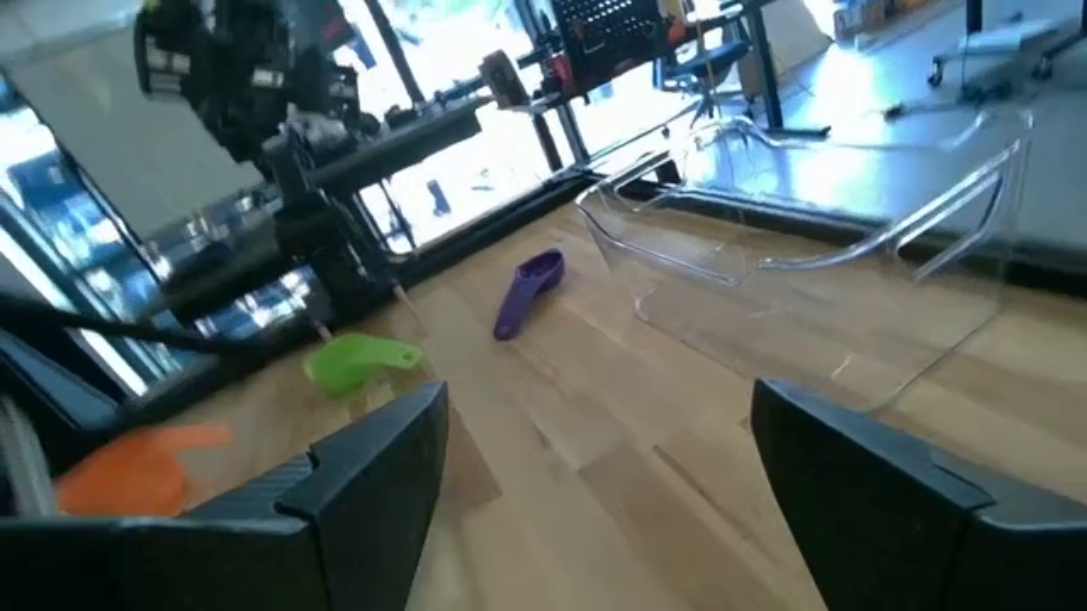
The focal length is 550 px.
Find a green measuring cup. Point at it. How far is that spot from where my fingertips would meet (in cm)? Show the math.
Where the fingertips would meet: at (607, 402), depth ≈ 10.9 cm
Green measuring cup: at (352, 357), depth ≈ 53.6 cm
Forward = object depth - fingertip depth = 53.6 - 10.9 = 42.7 cm
Right of the fingertips ≈ -20.7 cm
Down from the fingertips ≈ 2.9 cm
Total distance = √(forward² + right² + down²) = √(42.7² + (-20.7)² + 2.9²) = 47.5 cm
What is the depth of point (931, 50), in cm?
313.8
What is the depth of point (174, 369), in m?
0.768
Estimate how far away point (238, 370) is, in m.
0.699
